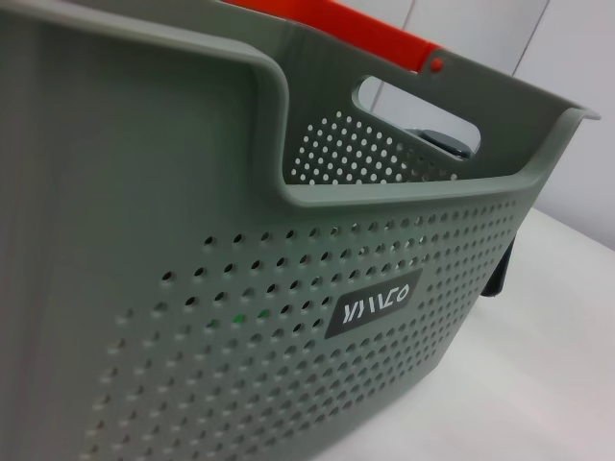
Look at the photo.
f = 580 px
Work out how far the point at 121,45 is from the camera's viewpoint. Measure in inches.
4.4

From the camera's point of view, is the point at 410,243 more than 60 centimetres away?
no

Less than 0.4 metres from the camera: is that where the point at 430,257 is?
yes

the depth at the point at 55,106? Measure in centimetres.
11.5

